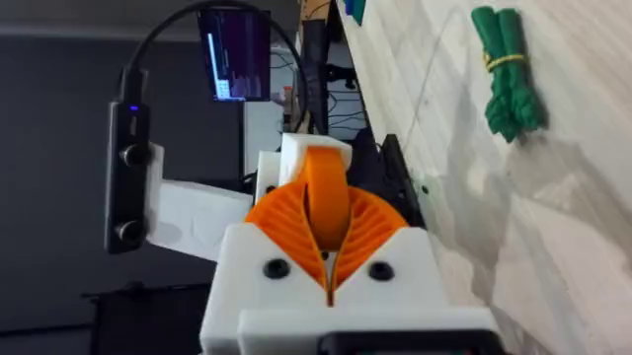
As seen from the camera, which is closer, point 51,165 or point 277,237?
point 277,237

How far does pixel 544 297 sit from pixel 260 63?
1.92 metres

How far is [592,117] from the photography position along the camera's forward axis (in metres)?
0.21

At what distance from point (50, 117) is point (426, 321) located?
209.8 cm

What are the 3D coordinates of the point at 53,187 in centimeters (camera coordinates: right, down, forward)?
(-120.8, 7.1, 163.4)

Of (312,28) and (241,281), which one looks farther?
(312,28)

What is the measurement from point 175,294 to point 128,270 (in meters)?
0.28

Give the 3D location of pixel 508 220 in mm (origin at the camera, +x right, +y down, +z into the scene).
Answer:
(146, 38, 281)

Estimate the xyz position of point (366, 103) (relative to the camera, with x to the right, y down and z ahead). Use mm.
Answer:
(80, -120, 624)

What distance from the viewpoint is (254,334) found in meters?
0.10

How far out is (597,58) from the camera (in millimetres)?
206

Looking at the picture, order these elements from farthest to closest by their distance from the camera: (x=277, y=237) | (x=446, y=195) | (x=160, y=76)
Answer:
1. (x=160, y=76)
2. (x=446, y=195)
3. (x=277, y=237)

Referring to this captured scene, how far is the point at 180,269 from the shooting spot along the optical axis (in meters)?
1.62

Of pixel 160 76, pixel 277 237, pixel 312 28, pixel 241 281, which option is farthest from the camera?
pixel 160 76

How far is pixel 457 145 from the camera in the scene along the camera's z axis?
34.8cm

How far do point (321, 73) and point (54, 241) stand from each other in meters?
1.46

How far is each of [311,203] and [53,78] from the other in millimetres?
2115

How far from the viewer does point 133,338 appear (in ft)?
4.38

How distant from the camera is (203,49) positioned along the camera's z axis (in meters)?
1.91

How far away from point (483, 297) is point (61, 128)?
77.97 inches

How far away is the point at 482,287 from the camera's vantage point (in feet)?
1.03

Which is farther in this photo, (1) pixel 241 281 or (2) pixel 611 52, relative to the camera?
(2) pixel 611 52

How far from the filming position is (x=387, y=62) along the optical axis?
524 millimetres
